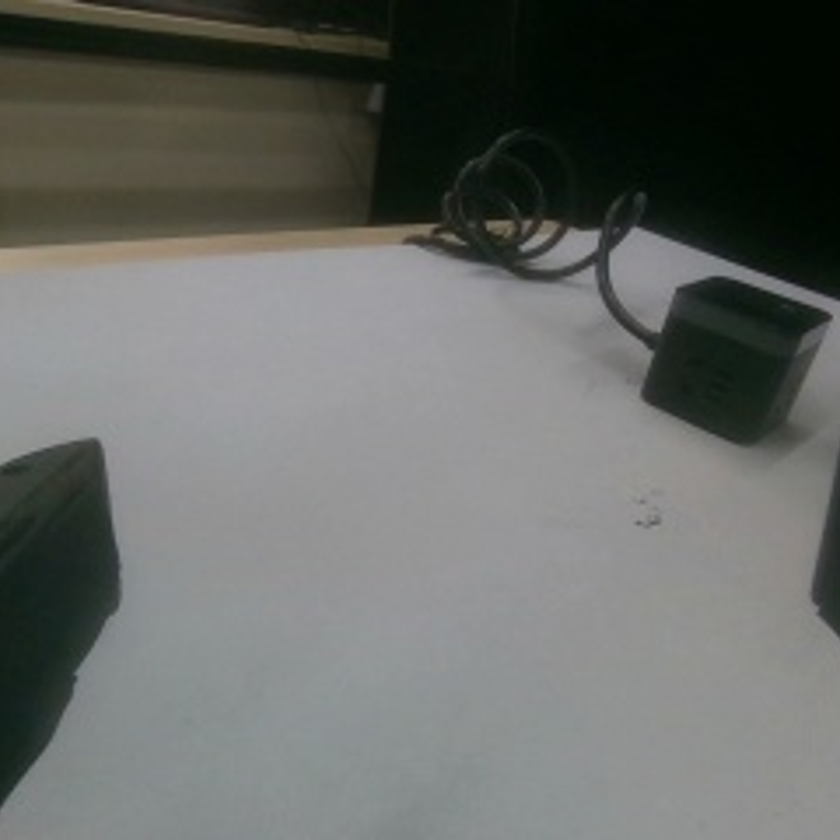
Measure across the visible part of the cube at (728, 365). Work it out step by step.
True size ≈ 7.3 cm
Endpoints: (703, 430), (760, 287)
Apparent size = √((760 − 703)² + (430 − 287)²) = 154 px
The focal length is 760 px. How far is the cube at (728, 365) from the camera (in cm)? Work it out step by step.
Depth = focal length × true size / apparent size = 760 × 7.3 / 154 = 36.0 cm
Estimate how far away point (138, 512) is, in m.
0.237
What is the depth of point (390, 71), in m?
1.306
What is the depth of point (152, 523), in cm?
23.4
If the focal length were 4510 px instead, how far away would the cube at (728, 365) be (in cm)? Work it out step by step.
Depth = focal length × true size / apparent size = 4510 × 7.3 / 154 = 213.8 cm
